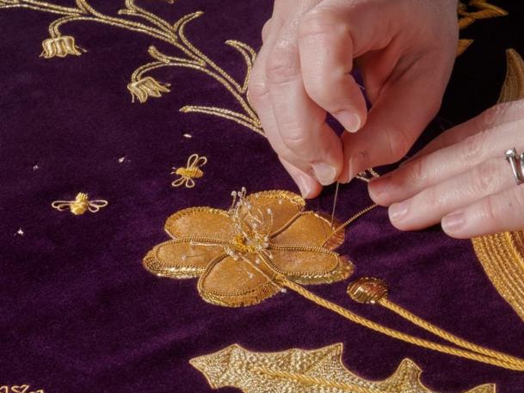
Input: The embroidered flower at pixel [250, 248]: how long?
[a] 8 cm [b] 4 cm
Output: [a] 8 cm
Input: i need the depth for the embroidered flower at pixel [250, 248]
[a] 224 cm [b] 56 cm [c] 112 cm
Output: [b] 56 cm
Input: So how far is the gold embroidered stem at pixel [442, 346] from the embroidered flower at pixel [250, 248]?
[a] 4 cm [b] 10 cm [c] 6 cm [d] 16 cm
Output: [b] 10 cm
